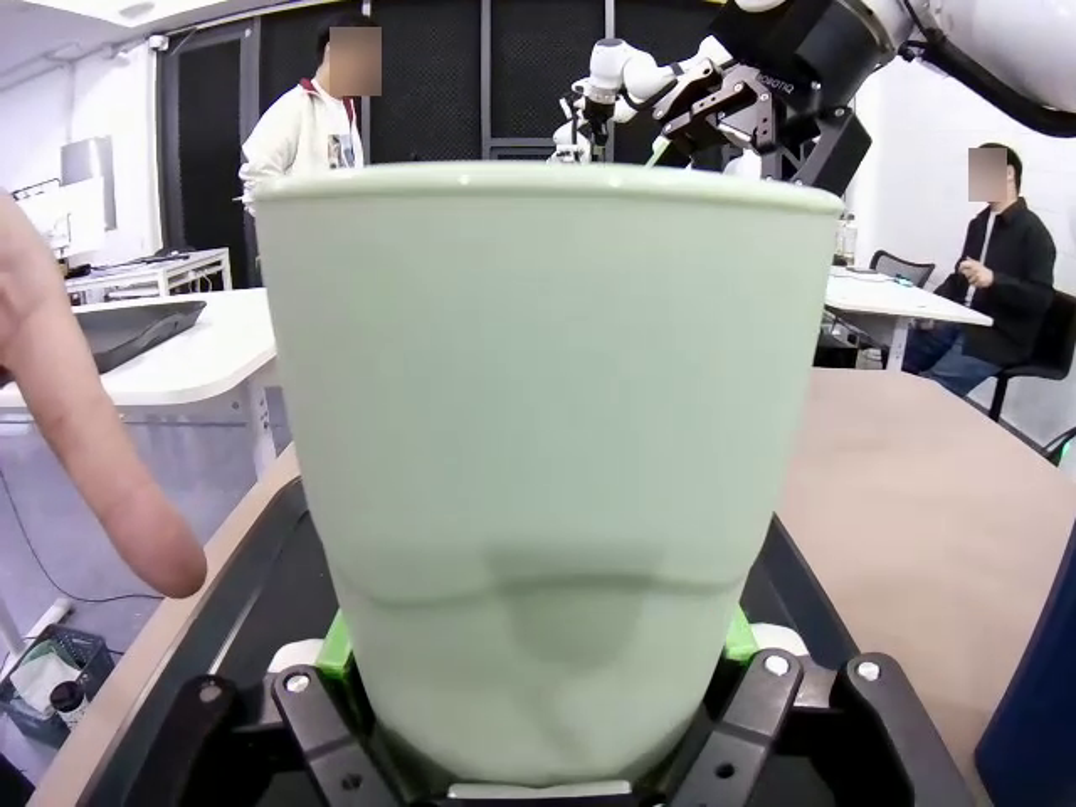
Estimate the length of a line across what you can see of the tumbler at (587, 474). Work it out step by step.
Physical size ≈ 6.6 cm
Opposite edges: (300, 466), (781, 480)
Size in the image = √((781 − 300)² + (480 − 466)²) = 481 px
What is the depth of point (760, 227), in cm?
6.0
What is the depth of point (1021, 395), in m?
2.575
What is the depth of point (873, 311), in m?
1.420
